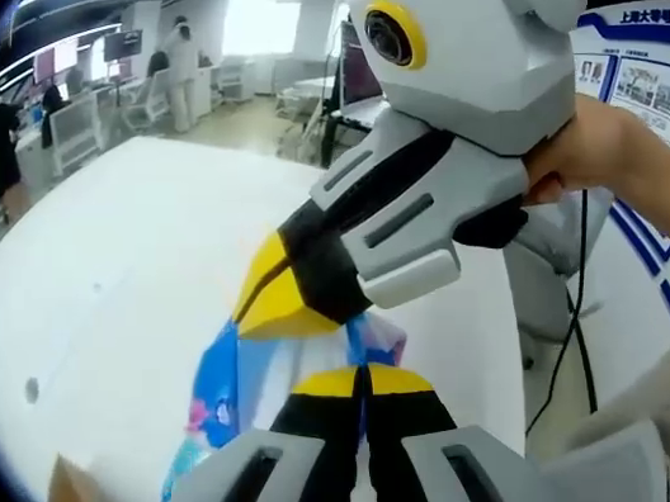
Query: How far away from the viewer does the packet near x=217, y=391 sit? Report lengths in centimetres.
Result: Its depth is about 10.5 centimetres.
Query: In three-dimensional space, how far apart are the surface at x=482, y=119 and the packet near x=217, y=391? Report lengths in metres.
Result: About 0.148 metres apart.
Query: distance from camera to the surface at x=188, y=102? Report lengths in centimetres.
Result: Around 261.5 centimetres.
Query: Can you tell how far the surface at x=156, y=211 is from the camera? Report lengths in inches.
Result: Looks like 16.5 inches.
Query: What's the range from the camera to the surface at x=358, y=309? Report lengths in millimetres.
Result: Depth: 91 millimetres.
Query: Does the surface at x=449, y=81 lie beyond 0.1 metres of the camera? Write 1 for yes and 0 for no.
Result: 0
